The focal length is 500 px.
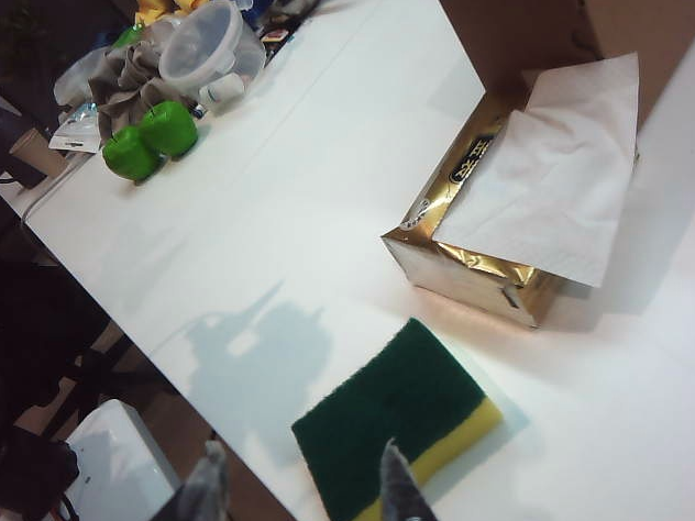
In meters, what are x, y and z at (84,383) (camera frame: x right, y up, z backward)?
(-0.921, -0.429, -1.771)

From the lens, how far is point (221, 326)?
0.456m

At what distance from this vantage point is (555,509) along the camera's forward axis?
226 millimetres

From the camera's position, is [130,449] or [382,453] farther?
[130,449]

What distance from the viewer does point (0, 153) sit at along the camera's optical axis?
114.3 cm

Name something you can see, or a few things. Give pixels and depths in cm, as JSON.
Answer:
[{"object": "sponge", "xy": [392, 432], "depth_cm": 26.4}]

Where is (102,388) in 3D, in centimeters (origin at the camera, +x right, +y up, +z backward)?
(-86.5, -45.3, -179.0)

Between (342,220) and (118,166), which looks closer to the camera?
(342,220)

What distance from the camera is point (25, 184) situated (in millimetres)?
1202

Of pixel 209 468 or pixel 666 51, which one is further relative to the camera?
pixel 666 51

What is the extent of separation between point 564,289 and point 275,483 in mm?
215

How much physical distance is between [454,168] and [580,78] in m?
0.082

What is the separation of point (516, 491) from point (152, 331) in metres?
0.400

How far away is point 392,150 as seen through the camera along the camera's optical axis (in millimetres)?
469

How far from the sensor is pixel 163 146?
76.5 cm

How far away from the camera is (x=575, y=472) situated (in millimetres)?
230

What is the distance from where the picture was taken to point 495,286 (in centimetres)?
26.7

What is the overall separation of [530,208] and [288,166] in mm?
354
